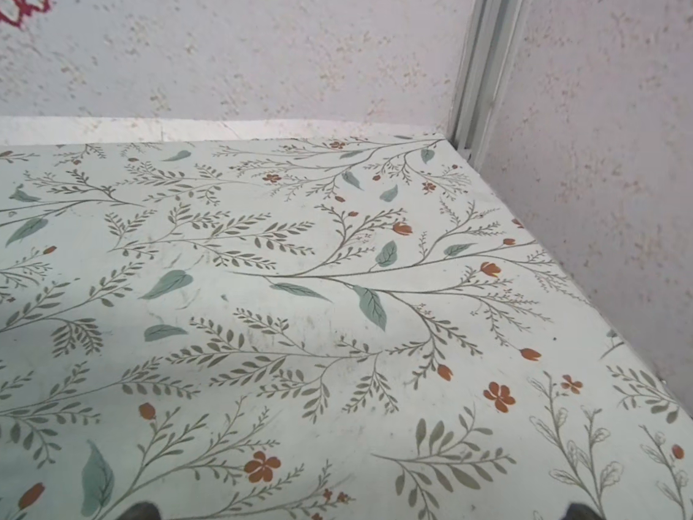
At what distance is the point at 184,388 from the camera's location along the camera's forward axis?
21.3cm

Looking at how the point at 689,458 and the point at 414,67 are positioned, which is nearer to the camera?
the point at 689,458

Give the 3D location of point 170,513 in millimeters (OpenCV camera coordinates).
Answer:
(-73, 99, 167)

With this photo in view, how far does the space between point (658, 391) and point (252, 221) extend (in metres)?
0.29

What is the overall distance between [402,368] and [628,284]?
0.729ft

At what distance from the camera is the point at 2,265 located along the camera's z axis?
0.27m

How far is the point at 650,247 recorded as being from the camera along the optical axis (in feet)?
1.01

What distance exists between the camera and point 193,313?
0.25m

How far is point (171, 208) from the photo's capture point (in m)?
0.34

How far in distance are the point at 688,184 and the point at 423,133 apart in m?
0.31

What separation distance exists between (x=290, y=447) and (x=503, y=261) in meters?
0.21

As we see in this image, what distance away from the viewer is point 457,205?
0.38m

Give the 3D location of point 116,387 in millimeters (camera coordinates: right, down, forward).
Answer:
(-117, 62, 211)

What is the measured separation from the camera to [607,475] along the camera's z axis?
191 millimetres

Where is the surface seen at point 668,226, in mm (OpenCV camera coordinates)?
(237, -22, 295)

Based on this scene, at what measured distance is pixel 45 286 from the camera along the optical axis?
0.26 m

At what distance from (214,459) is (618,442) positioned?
205mm

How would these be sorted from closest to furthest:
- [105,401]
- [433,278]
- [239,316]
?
1. [105,401]
2. [239,316]
3. [433,278]

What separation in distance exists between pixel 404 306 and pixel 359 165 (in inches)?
7.49

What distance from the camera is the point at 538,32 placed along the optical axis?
0.42 metres

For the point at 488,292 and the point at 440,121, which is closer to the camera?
the point at 488,292

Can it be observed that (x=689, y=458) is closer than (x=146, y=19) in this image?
Yes

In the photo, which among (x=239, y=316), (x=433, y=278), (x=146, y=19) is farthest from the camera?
(x=146, y=19)
